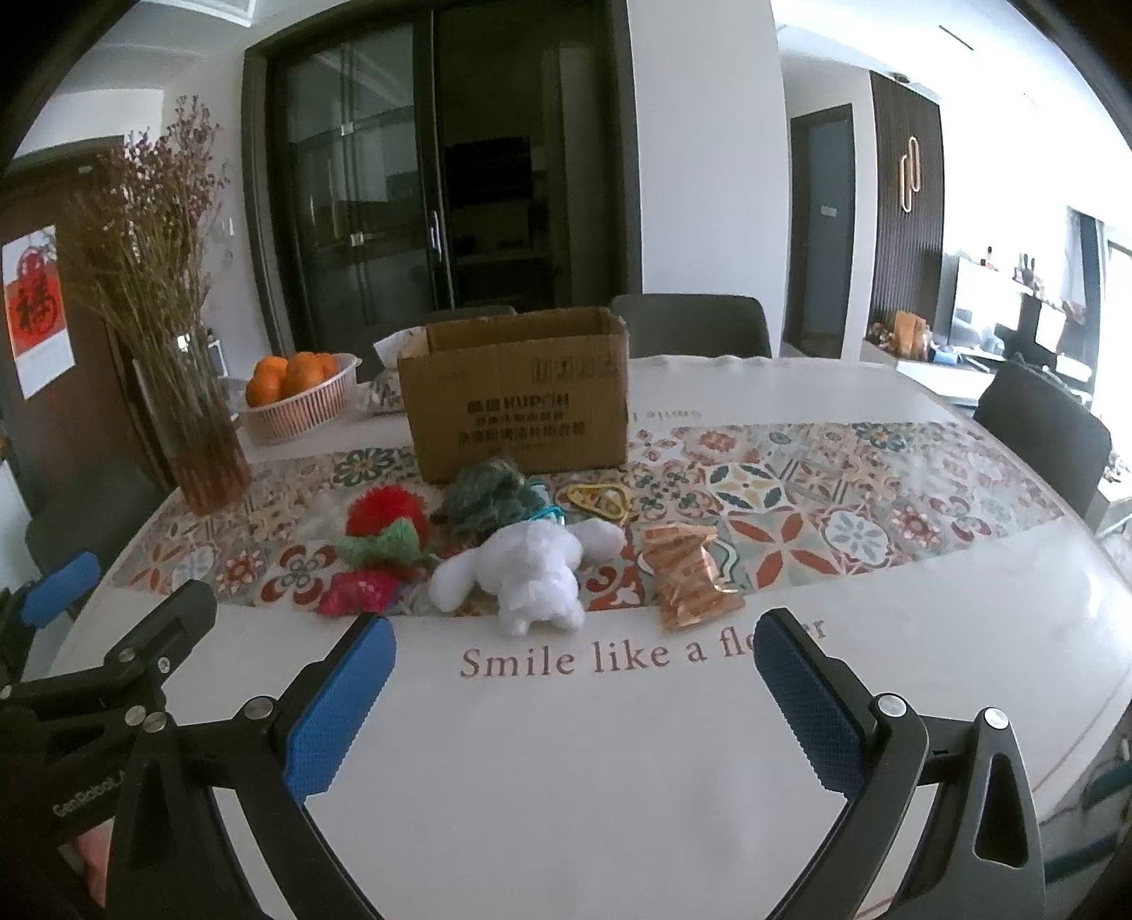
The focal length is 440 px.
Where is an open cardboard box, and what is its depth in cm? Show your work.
Pixel: (520, 396)
Edge pixels: (405, 407), (628, 383)
Size in the image = √((628 - 405)² + (407 - 383)²) = 224 px
Physical size ≈ 23.3 cm
Depth = focal length · physical size / size in the image = 440 · 23.3 / 224 = 45.8 cm
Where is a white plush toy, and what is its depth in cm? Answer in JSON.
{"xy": [527, 573], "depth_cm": 29.3}
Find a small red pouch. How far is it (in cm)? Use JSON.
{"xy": [357, 591], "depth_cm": 32.1}
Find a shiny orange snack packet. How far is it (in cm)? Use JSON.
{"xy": [693, 580], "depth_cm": 31.0}
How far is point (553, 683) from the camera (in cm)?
27.8
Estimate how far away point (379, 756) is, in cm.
23.0
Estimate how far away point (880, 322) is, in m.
2.252
